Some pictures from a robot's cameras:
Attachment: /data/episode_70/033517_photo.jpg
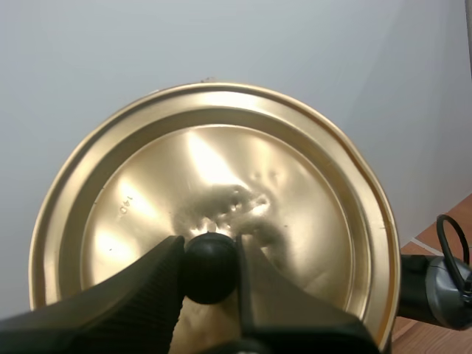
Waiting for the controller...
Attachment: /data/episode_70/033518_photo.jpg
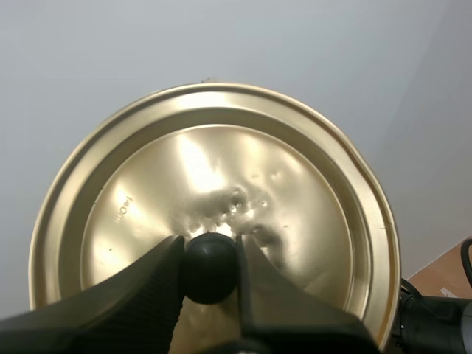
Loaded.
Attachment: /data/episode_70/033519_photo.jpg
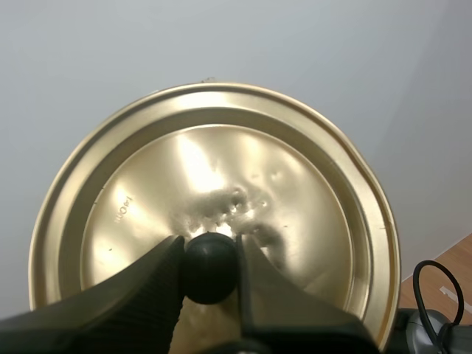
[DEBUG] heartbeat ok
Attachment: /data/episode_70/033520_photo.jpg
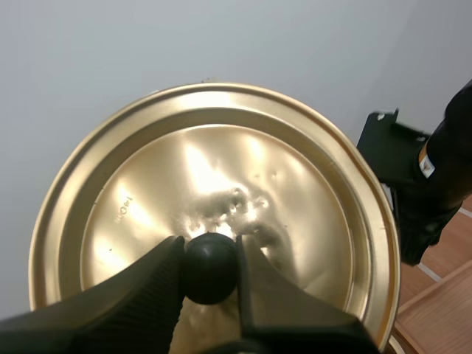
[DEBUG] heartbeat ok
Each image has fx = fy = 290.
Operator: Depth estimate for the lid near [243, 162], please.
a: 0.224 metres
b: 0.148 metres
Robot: b: 0.148 metres
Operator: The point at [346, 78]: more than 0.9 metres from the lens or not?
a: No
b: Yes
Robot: a: No
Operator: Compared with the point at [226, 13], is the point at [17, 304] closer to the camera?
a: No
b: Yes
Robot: a: No
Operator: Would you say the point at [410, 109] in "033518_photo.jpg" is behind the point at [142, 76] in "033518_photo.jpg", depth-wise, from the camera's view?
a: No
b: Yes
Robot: b: Yes
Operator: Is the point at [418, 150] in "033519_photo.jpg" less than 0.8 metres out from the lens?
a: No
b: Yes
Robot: b: Yes
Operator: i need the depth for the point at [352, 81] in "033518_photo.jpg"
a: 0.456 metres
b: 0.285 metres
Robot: a: 0.456 metres
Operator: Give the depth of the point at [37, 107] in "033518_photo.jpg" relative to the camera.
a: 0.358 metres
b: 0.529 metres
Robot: a: 0.358 metres
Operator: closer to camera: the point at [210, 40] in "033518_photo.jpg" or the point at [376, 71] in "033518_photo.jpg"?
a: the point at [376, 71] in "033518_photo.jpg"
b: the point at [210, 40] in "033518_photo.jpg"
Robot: b: the point at [210, 40] in "033518_photo.jpg"
